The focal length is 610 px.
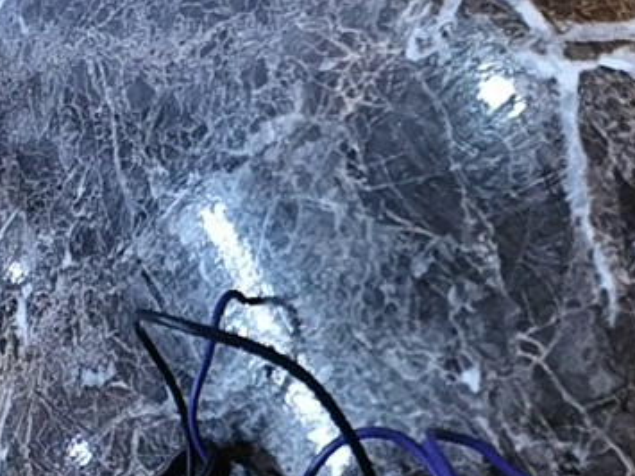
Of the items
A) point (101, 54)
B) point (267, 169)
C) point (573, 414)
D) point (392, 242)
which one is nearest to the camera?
point (573, 414)

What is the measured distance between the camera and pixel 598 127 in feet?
0.318

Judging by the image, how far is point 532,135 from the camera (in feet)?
0.339

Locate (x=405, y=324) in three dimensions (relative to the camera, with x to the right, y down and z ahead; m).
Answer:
(0.016, 0.016, 0.110)

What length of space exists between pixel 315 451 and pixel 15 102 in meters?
0.181

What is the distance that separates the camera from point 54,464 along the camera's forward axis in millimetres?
161

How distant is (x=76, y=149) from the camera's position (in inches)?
7.16

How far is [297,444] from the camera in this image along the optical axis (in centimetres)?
11.7

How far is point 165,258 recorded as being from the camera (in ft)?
0.486

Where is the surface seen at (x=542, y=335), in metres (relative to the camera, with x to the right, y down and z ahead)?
(0.037, 0.016, 0.095)

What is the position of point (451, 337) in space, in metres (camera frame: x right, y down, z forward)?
(0.023, 0.017, 0.104)

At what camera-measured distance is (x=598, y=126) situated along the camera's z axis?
0.097 m

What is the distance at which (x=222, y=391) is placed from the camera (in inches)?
5.13

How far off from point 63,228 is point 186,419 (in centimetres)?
7.8

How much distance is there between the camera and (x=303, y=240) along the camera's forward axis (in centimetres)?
12.6

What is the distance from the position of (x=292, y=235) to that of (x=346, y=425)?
4.1 centimetres

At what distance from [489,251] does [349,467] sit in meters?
0.048

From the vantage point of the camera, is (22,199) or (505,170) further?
(22,199)

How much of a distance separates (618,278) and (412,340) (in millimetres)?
38

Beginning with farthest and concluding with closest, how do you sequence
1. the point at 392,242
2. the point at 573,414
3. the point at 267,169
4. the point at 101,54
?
the point at 101,54 > the point at 267,169 > the point at 392,242 > the point at 573,414

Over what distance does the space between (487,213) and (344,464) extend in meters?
0.054

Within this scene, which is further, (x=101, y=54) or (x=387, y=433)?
(x=101, y=54)

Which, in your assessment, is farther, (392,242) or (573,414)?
(392,242)
